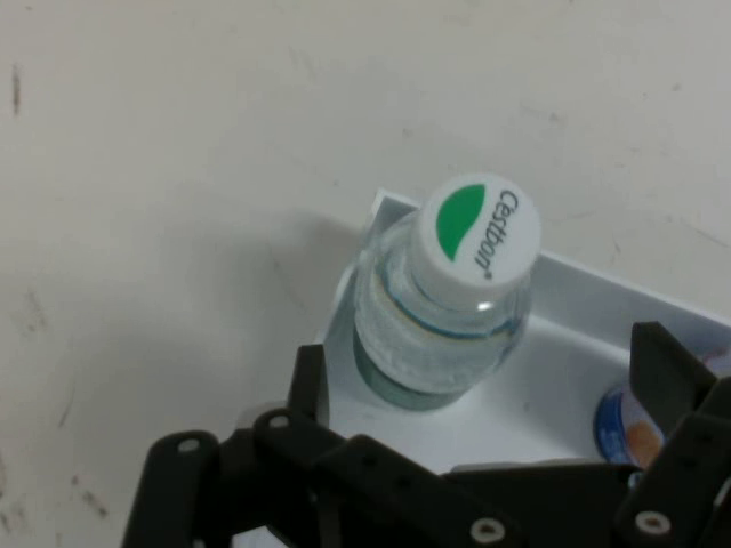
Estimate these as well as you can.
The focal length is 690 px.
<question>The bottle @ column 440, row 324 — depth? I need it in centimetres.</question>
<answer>19.7cm</answer>
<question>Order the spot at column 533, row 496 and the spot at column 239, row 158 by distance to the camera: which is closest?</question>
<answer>the spot at column 533, row 496</answer>
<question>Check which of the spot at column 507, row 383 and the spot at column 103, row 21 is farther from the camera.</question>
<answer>the spot at column 103, row 21</answer>
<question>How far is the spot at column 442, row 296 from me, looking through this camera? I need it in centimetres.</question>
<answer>17.8cm</answer>
